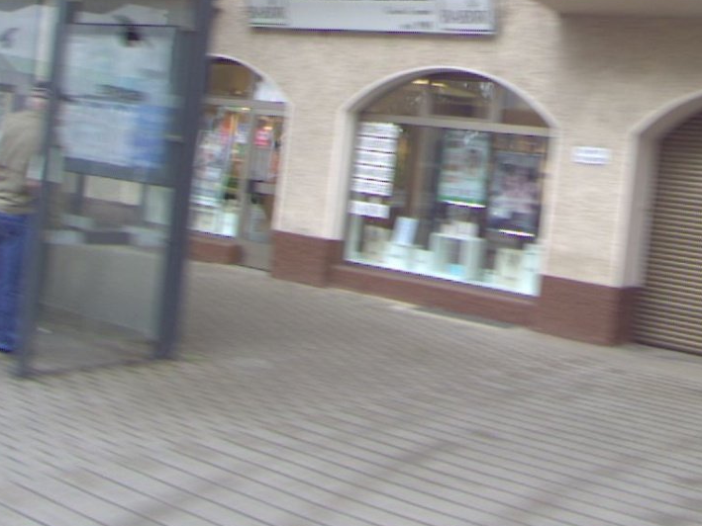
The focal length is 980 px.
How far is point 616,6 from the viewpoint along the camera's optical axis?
855 centimetres

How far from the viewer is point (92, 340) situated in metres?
7.47

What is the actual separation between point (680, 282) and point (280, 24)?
5527mm

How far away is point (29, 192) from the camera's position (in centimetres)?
649

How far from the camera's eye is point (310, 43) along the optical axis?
11533mm

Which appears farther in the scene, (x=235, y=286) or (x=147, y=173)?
(x=235, y=286)

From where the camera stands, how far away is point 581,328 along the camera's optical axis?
9272 mm

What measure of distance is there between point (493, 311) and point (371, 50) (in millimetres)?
3155

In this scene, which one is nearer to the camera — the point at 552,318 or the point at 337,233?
the point at 552,318

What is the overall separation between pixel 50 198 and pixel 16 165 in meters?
0.64

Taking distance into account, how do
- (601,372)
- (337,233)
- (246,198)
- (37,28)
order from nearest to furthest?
(601,372)
(337,233)
(246,198)
(37,28)

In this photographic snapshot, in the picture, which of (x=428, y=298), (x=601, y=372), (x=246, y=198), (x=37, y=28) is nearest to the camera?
(x=601, y=372)

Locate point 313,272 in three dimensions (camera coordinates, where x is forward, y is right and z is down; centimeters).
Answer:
(1145, -40, 10)

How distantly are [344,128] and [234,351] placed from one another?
4317 mm

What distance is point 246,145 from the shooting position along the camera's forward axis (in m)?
12.6

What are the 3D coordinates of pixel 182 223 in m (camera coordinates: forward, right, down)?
(6.84, -1.11, -0.26)

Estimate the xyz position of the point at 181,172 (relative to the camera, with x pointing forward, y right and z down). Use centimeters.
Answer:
(682, -112, -59)

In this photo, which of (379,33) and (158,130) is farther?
(379,33)

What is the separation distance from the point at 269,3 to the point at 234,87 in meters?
3.18

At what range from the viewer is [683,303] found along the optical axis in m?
9.17

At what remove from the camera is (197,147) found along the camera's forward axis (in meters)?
6.81

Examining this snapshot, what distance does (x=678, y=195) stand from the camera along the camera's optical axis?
9.18m

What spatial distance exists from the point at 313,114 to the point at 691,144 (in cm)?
446
